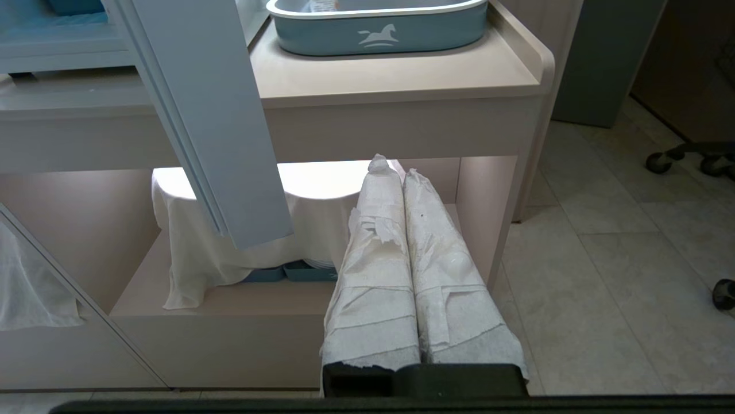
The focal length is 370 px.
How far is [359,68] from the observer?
1.690 ft

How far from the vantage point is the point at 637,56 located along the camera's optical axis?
1714mm

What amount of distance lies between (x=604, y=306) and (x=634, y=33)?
126.0cm

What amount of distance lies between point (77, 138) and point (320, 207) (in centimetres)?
37.5

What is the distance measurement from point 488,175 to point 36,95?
2.284ft

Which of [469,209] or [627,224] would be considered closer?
[469,209]

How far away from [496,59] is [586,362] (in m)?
0.989

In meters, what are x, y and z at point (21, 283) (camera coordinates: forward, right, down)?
(0.808, -0.757, 0.166)

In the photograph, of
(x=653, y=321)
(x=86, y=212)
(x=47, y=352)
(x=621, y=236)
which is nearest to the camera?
(x=86, y=212)

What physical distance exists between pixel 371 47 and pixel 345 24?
0.048 meters

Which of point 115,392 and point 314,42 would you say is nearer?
point 314,42

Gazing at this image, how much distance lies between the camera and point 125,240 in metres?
0.876

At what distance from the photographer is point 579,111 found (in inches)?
76.60

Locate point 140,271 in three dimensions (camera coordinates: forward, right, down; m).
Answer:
(0.903, -0.555, 0.156)

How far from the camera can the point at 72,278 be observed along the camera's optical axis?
2.414 feet

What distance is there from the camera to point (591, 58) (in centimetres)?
175.6

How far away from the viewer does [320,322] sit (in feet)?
2.654

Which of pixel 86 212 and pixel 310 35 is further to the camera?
pixel 86 212

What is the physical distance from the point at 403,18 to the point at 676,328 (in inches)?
50.98

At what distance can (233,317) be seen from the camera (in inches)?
31.92

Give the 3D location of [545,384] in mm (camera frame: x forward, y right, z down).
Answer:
(1044, 496, 500)

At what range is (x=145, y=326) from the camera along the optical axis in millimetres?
844

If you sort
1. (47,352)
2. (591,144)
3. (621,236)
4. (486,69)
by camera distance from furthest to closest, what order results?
(591,144) > (621,236) > (47,352) > (486,69)
